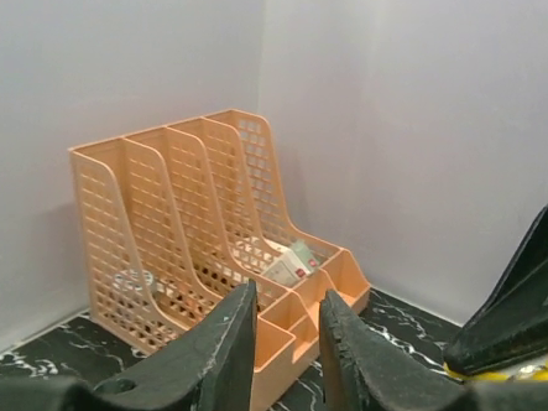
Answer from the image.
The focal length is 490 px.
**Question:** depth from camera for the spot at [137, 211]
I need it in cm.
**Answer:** approximately 72.6 cm

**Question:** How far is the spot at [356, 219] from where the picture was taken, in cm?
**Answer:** approximately 92.0 cm

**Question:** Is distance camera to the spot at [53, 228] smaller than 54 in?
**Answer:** yes

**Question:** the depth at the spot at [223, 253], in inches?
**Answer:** approximately 30.5 in

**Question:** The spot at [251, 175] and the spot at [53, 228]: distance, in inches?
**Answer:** approximately 13.4 in

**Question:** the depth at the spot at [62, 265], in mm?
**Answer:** approximately 745 mm

